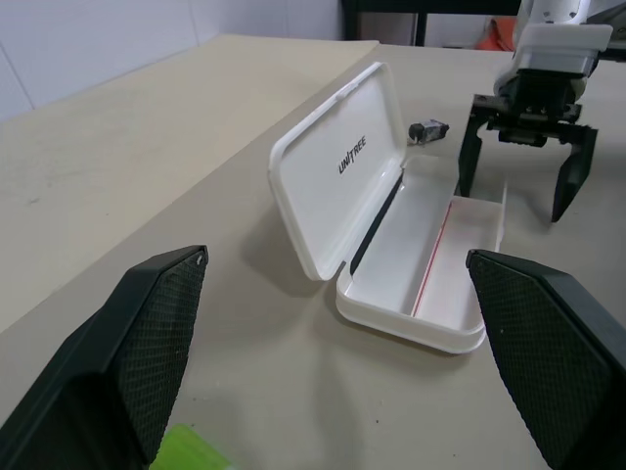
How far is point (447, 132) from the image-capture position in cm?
41.0

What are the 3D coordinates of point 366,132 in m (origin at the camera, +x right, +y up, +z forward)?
(0.041, 0.079, 0.295)

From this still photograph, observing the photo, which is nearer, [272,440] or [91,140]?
[272,440]

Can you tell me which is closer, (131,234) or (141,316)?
(141,316)

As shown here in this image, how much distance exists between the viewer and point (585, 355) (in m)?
0.061

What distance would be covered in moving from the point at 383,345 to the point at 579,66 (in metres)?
0.213

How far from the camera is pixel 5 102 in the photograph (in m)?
0.528

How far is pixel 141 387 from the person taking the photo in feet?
0.210

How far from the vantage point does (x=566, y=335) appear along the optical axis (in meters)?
0.064

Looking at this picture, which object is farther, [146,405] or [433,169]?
[433,169]

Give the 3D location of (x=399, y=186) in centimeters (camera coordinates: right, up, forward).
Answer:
(7.5, 4.3, 33.4)

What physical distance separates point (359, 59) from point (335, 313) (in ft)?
1.878

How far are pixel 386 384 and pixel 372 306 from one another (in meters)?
0.039

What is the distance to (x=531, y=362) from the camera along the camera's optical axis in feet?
0.240

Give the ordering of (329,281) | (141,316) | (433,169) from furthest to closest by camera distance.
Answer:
1. (433,169)
2. (329,281)
3. (141,316)

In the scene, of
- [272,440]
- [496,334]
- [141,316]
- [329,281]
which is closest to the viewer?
[141,316]

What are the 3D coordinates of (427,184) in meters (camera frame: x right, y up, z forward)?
(0.100, 0.045, 0.335)

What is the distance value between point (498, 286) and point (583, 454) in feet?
0.116

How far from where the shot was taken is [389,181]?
0.328m

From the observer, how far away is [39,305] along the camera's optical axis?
25.3 centimetres

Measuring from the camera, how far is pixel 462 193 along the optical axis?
314 millimetres

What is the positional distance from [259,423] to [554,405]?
0.140 meters

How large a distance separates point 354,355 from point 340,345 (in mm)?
10
